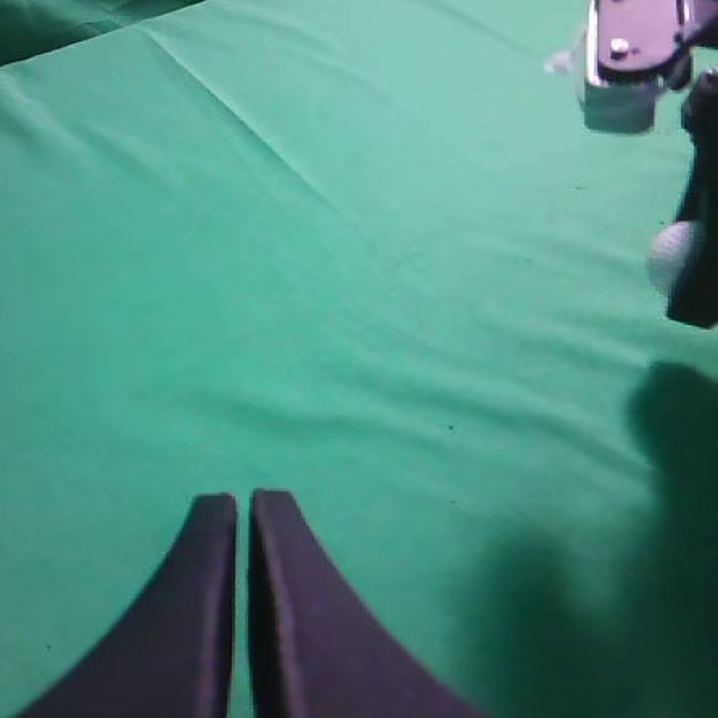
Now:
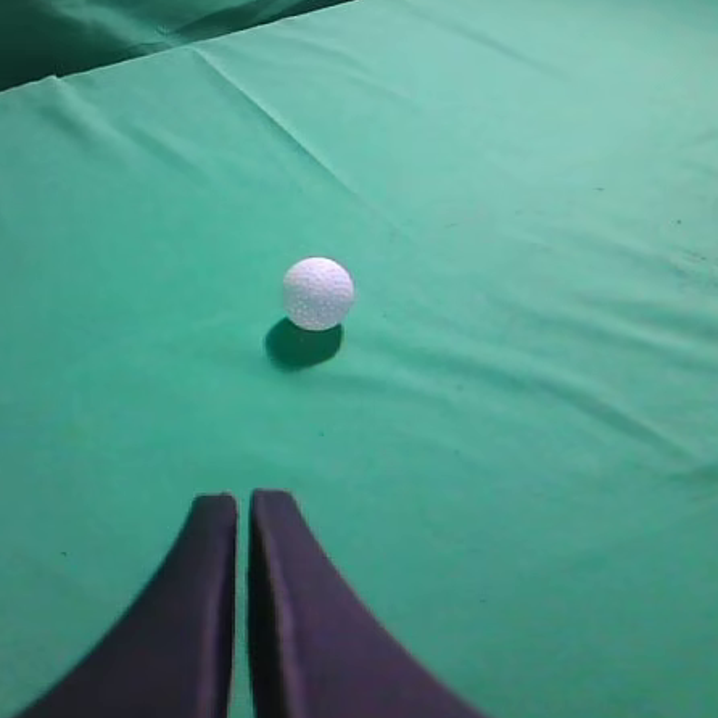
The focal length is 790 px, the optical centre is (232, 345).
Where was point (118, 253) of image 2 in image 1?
[80, 281]
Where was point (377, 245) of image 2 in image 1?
[354, 262]
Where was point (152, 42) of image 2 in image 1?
[97, 21]
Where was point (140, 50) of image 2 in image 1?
[85, 32]
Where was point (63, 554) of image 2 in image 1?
[48, 647]
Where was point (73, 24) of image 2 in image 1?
[9, 7]
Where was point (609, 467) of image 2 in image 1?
[607, 513]
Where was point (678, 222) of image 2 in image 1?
[660, 225]
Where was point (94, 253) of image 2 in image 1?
[53, 282]
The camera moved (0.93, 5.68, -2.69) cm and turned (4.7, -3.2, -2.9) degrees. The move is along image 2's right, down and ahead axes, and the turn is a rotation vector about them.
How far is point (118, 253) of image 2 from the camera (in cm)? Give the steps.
Match in image 1: (80, 281)
Lens distortion: small
With the camera's turn undone = (80, 281) rotated by (-4.7, 3.2, 2.9) degrees = (128, 340)
Disparity in y = 340 - 253 = 87 px
Pixels from centre = 340 - 345 = -5 px
Depth = (focal length * move down - pixels from centre * move ahead) / disparity = (790 * 5.68 - (-5) * (-2.69)) / 87 = (4487.2 - 13.45) / 87 = 4473.75 / 87 = 51.4 cm
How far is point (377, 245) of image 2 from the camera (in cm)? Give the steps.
Match in image 1: (354, 262)
Lens distortion: small
With the camera's turn undone = (354, 262) rotated by (-4.7, 3.2, 2.9) degrees = (401, 334)
Disparity in y = 334 - 245 = 89 px
Pixels from centre = 334 - 345 = -11 px
Depth = (focal length * move down - pixels from centre * move ahead) / disparity = (790 * 5.68 - (-11) * (-2.69)) / 89 = (4487.2 - 29.59) / 89 = 4457.61 / 89 = 50.1 cm
